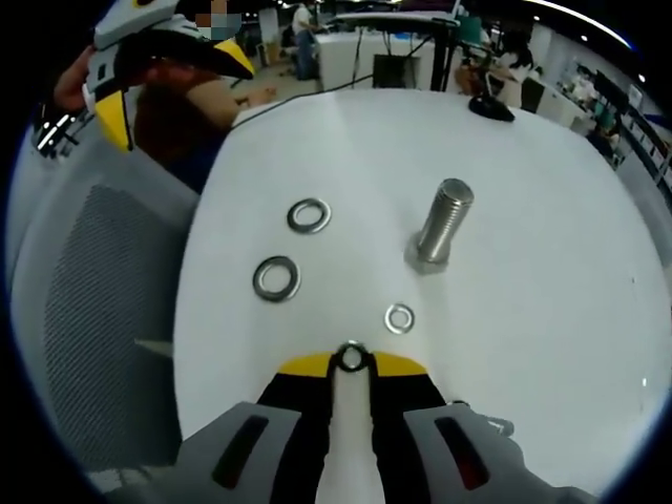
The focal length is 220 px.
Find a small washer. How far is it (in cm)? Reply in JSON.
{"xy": [399, 318], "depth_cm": 13.3}
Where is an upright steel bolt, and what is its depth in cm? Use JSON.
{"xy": [441, 225], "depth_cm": 11.2}
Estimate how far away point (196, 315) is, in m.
0.140
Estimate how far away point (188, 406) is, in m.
0.104
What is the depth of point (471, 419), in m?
0.047
